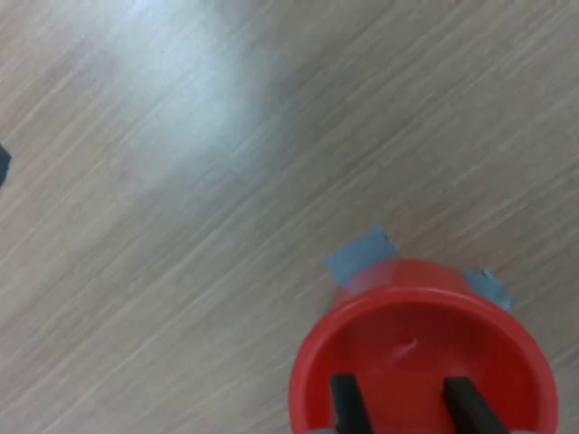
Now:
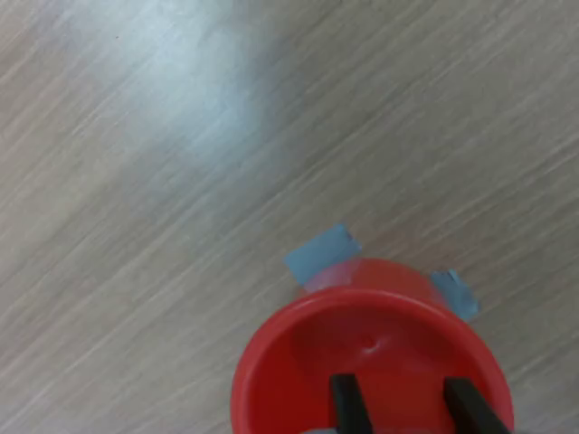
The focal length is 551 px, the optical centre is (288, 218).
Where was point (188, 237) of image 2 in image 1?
[231, 240]
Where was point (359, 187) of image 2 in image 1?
[397, 190]
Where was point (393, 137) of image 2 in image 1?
[430, 142]
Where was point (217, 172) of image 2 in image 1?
[260, 177]
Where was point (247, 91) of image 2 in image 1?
[289, 101]
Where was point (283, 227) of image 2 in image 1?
[323, 229]
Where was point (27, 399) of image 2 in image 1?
[73, 400]
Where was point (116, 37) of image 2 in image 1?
[163, 51]
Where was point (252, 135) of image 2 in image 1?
[294, 142]
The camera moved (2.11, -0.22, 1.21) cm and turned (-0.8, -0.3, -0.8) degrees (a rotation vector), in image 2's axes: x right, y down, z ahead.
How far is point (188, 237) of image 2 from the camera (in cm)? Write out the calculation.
Match in image 1: (231, 240)
Lens distortion: small
With the camera's turn undone = (231, 240) rotated by (0.8, 0.3, 0.8) degrees = (234, 232)
Shift in x = 234 − 188 = 46 px
Pixels from centre = 234 − 288 = -54 px
Depth = (focal length × move right − pixels from centre × move ahead) / shift = (551 × 2.11 − (-54) × 1.21) / 46 = (1162.61 − (-65.34)) / 46 = 1227.95 / 46 = 26.7 cm
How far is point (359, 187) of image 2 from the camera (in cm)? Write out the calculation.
Match in image 1: (397, 190)
Lens distortion: small
With the camera's turn undone = (397, 190) rotated by (0.8, 0.3, 0.8) degrees = (401, 184)
Shift in x = 401 − 359 = 42 px
Pixels from centre = 401 − 288 = 113 px
Depth = (focal length × move right − pixels from centre × move ahead) / shift = (551 × 2.11 − 113 × 1.21) / 42 = (1162.61 − 136.73) / 42 = 1025.88 / 42 = 24.4 cm
